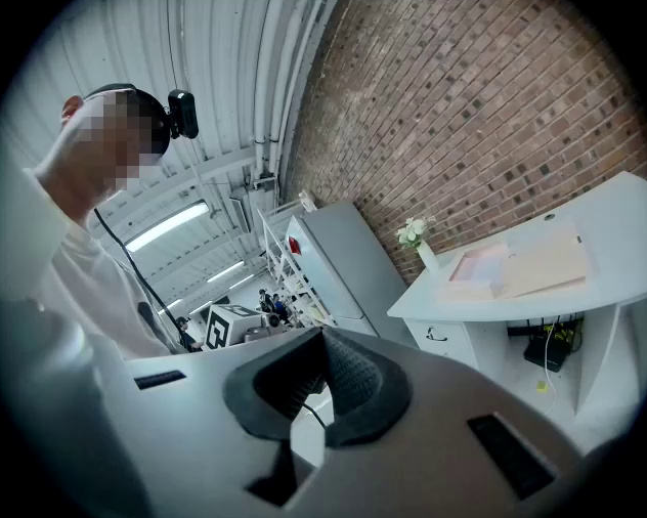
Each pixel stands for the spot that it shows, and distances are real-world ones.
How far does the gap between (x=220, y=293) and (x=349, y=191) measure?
15.326ft

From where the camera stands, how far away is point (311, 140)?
52.77 inches

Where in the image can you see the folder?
(551, 264)

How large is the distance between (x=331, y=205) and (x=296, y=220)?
12.98 inches

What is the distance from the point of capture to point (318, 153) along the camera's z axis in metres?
1.370

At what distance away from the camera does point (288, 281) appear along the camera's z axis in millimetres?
2183

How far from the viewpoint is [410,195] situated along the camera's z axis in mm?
912

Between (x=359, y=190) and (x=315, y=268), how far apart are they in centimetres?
76.0

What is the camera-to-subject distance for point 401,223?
1.079 m

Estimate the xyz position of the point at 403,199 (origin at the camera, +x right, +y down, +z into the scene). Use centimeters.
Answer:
(55.8, -41.4, 96.2)

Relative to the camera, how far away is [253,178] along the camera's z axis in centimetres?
195.3

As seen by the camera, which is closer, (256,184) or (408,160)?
(408,160)

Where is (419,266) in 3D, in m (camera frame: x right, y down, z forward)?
(0.769, 0.065, 1.131)

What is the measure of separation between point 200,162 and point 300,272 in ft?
6.040

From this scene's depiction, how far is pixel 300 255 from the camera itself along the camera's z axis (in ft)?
4.271

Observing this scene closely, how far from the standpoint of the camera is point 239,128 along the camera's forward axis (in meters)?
1.358

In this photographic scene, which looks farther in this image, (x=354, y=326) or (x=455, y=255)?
(x=354, y=326)

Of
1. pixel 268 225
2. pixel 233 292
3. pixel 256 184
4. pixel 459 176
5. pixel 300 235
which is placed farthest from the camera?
pixel 233 292
